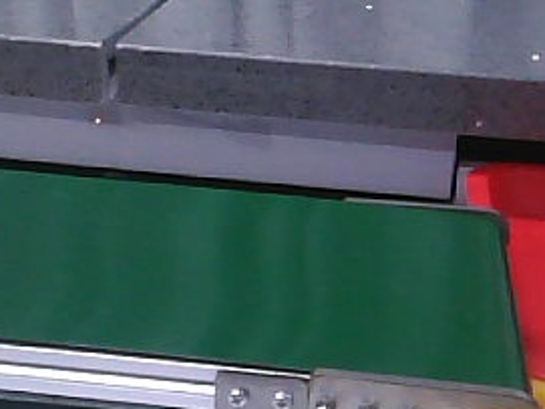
Tell me if the surface at [45, 49] is nearer to the camera than 130 centimetres. yes
I'm checking: the surface at [23, 351] further than 20 centimetres from the camera? yes
How far back from the lens is the surface at [63, 156] (centimeters)? Spell it out. sixty-seven centimetres
Quick one: depth of the surface at [204, 319] (centimeters)? Spell it out. thirty-seven centimetres
Determine the additional camera distance of the surface at [449, 176] over the surface at [29, 182]. Answer in centimeters. Spell it out. fifteen centimetres
